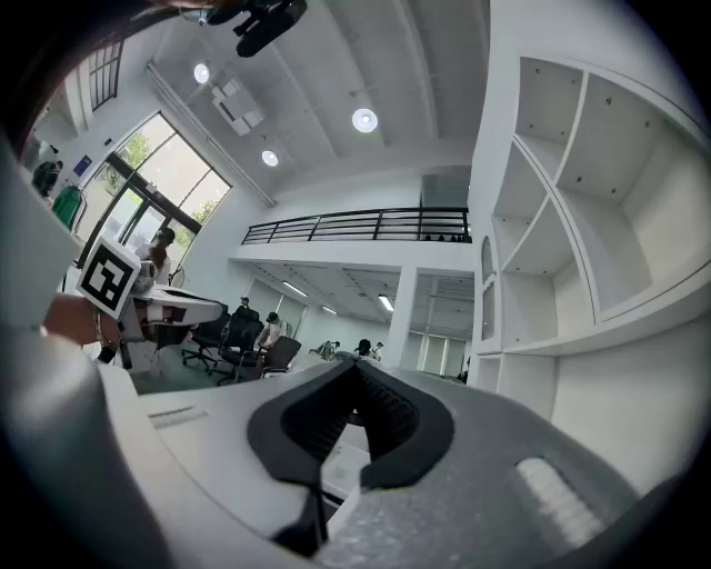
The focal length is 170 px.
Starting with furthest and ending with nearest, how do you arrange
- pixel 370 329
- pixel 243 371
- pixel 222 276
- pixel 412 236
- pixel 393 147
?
pixel 370 329 → pixel 222 276 → pixel 393 147 → pixel 412 236 → pixel 243 371

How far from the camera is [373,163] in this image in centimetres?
372.4

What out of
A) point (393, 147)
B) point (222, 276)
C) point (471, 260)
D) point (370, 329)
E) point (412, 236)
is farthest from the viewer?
point (370, 329)

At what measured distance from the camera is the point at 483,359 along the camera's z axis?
25.17 inches

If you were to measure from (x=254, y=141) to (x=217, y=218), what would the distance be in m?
2.633

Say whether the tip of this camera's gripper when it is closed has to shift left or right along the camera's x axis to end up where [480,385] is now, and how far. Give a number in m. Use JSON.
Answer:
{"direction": "right", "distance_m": 0.575}

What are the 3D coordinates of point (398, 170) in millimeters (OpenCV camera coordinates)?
(933, -2487, 3390)

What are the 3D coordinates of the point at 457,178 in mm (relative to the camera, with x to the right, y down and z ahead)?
(2532, -2567, 3519)

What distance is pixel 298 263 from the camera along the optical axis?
10.640 feet

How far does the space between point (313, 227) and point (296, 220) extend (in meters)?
0.776

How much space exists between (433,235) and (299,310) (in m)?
6.257

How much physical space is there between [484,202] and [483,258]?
1.228 meters

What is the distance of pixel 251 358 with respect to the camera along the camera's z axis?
6.292 ft

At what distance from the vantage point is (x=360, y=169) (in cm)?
381.7

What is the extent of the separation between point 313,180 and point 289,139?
1428 mm

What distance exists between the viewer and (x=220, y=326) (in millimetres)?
2286

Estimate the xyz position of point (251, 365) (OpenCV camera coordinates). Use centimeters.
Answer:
(-140.3, 113.9, 187.0)

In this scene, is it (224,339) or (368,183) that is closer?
(224,339)

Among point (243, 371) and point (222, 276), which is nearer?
point (243, 371)

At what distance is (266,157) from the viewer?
365.9 centimetres

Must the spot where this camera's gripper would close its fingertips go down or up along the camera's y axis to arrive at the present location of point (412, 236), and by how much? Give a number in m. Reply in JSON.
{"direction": "up", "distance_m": 0.771}

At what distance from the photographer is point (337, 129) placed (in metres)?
3.471

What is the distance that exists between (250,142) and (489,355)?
22.500ft

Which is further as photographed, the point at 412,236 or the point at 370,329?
the point at 370,329

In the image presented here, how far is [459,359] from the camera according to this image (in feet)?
17.690

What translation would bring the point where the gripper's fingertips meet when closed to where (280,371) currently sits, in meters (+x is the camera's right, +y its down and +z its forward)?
(-0.873, 1.006, 1.576)

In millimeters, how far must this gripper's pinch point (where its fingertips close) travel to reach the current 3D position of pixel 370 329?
6734
